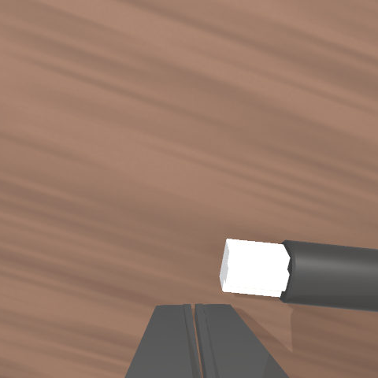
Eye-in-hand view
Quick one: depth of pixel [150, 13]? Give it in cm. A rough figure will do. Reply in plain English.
The distance from the camera to pixel [150, 13] is 10 cm.

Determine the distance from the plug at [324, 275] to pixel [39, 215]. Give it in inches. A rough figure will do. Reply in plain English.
distance from the plug at [324, 275] to pixel [39, 215] is roughly 3 in

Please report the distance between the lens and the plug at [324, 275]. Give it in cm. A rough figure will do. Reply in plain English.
From the lens, the plug at [324, 275] is about 11 cm away.

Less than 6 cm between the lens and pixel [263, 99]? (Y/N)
N

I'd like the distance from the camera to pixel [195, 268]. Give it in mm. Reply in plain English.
The estimated depth of pixel [195, 268] from the camera is 124 mm.

